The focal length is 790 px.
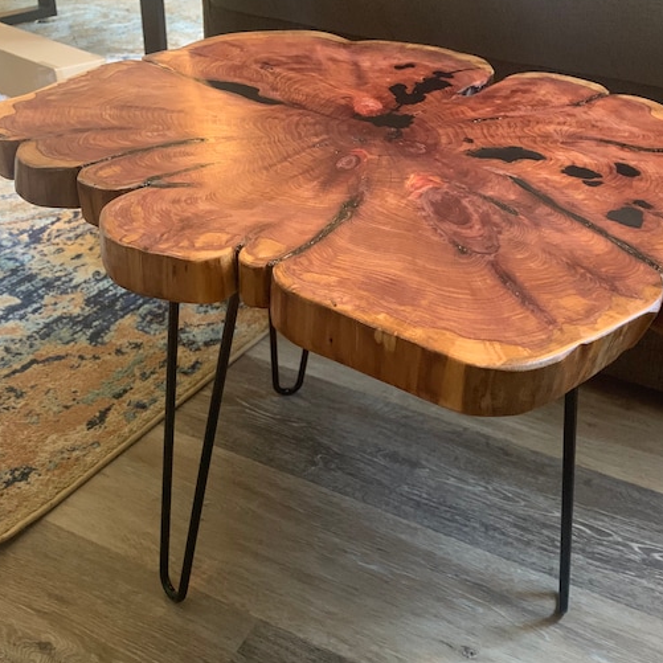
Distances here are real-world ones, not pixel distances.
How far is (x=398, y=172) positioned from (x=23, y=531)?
2.28 feet

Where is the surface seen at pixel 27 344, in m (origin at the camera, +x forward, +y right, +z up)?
(1.40, -0.53, -0.02)

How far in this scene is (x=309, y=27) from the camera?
1.43 m

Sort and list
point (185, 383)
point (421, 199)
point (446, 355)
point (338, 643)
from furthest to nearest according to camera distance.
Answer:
point (185, 383) > point (338, 643) > point (421, 199) > point (446, 355)

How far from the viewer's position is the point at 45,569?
1019 mm

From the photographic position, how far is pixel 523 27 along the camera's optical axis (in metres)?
1.21

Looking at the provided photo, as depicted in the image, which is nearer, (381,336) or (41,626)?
(381,336)

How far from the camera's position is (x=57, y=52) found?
2.28 meters

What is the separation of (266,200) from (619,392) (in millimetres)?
869

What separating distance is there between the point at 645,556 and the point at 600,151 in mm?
563

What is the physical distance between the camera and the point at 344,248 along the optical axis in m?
0.68

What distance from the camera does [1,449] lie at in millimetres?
1185

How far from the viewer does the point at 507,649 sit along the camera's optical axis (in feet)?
3.12

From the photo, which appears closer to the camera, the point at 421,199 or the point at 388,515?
the point at 421,199

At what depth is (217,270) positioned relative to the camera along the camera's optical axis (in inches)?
26.5

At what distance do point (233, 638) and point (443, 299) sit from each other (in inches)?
21.7

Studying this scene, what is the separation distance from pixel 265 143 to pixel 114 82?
0.26 m

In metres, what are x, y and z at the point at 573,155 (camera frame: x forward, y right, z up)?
(0.86, 0.26, 0.19)

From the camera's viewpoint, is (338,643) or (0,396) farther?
(0,396)

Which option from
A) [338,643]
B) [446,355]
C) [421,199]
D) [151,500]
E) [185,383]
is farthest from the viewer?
[185,383]

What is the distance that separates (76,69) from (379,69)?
1.39m

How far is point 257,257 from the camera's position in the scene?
0.67 metres

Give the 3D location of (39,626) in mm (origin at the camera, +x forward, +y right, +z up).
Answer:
(950, -351, -354)
